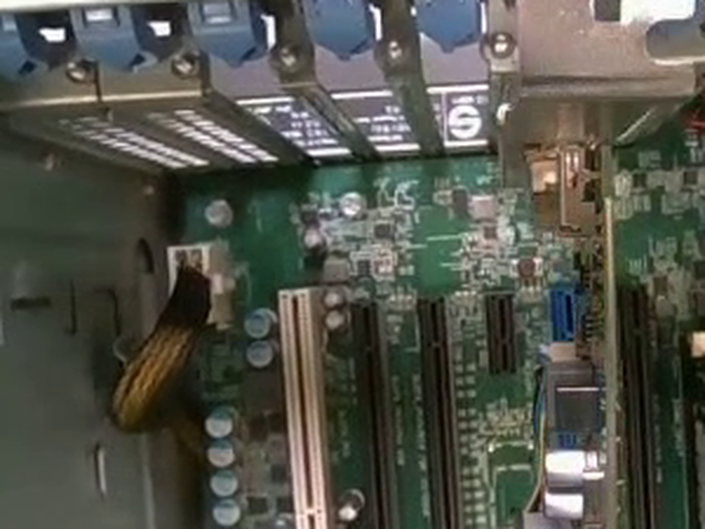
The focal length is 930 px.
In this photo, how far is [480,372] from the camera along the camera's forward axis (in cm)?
28.6

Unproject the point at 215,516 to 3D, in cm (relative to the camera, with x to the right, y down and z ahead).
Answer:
(-4.1, 7.7, 28.7)

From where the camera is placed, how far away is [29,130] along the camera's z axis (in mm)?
209

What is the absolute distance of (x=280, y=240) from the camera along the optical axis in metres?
0.30

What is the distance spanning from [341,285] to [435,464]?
0.06 meters

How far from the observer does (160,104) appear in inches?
7.64

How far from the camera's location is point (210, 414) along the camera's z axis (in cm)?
29.2

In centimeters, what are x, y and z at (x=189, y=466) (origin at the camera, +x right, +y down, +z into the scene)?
(-5.0, 6.4, 29.7)

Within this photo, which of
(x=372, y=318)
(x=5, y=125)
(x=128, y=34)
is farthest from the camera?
(x=372, y=318)

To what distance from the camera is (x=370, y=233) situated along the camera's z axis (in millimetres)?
293

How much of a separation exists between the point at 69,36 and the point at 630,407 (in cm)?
18.3

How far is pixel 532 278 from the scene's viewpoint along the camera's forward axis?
0.933ft

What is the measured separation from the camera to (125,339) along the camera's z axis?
0.857 ft

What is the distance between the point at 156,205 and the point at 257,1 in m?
0.13

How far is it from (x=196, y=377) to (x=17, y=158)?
0.342 ft

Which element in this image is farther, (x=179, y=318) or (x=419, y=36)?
(x=179, y=318)

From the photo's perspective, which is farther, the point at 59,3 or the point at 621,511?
the point at 621,511

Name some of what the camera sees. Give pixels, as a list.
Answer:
- gpu (569,440)
